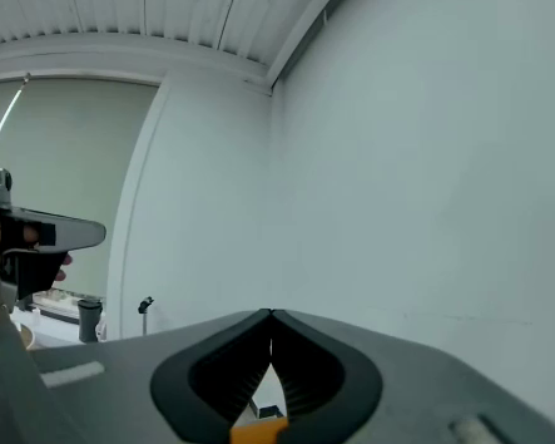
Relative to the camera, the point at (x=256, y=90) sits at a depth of 1.54 metres.
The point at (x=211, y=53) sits 1.30 metres from the camera.
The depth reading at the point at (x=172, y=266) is 1.07 metres.
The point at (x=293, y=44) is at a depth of 1.14 metres.
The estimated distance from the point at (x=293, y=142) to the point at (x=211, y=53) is 1.21 metres.
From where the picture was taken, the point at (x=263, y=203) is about 1.39 metres away.
